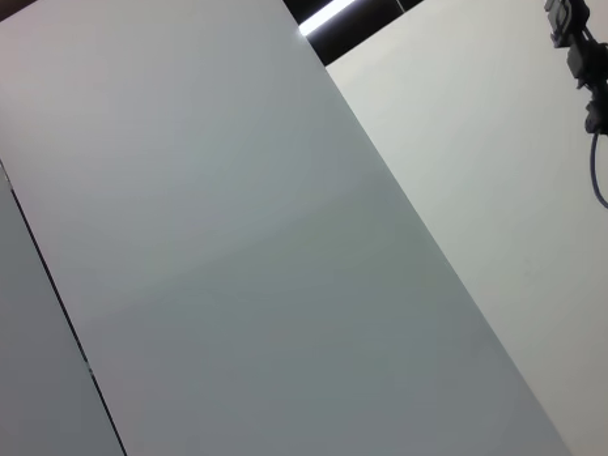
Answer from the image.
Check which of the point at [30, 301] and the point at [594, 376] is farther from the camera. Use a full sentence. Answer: Comparing the point at [594, 376] and the point at [30, 301], the more distant object is the point at [594, 376].
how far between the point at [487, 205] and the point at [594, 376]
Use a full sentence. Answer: A straight line from the point at [487, 205] to the point at [594, 376] would be 0.53 m long.
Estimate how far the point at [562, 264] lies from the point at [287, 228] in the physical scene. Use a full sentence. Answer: The point at [562, 264] lies at a distance from the point at [287, 228] of about 1.34 m.
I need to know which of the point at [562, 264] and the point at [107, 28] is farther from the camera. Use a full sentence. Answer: Of the point at [562, 264] and the point at [107, 28], the one with the larger depth is the point at [562, 264].
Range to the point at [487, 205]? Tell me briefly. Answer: The camera depth at the point at [487, 205] is 2.26 m.
